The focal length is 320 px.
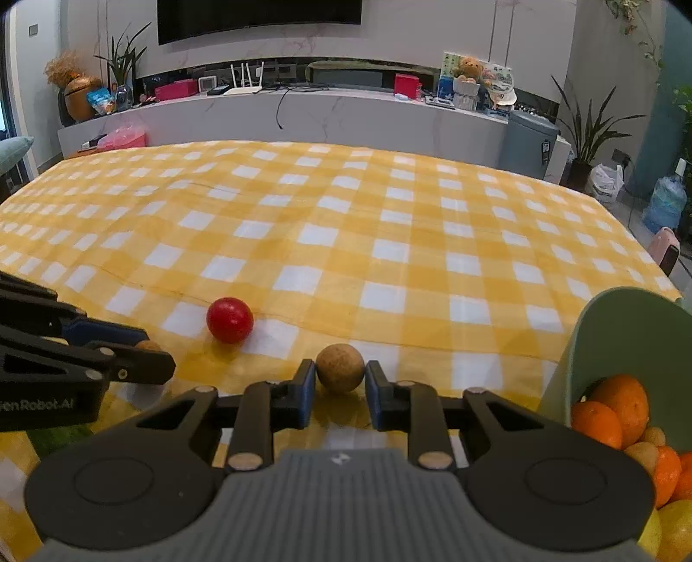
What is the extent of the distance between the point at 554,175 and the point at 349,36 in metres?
1.36

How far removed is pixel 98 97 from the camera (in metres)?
1.44

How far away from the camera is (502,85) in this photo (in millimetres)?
1337

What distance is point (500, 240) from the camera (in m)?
0.29

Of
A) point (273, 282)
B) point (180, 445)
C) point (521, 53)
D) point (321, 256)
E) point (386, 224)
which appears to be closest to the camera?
point (180, 445)

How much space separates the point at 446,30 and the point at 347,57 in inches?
22.72

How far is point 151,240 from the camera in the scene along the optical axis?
26.3cm

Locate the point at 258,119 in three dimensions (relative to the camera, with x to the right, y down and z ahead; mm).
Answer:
(-440, -913, 1503)

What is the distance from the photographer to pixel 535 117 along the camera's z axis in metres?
1.17

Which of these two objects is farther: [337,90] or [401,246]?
[337,90]

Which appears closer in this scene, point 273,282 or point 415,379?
point 415,379

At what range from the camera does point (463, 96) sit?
1395 mm

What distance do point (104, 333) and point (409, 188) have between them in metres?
0.34

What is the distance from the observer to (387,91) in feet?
5.10

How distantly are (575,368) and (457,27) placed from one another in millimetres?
1873

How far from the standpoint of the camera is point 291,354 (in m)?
0.19

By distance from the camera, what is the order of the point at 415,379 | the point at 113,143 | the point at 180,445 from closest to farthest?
the point at 180,445, the point at 415,379, the point at 113,143

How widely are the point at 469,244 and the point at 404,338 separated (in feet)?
0.45

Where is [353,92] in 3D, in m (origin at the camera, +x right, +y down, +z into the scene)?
(0.058, -1.058, 1.488)

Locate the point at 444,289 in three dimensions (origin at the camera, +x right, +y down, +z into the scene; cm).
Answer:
(7.7, -0.1, 23.5)

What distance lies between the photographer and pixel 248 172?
1.229 feet

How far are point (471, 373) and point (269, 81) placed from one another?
1.92m

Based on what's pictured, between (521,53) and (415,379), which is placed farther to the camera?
(521,53)
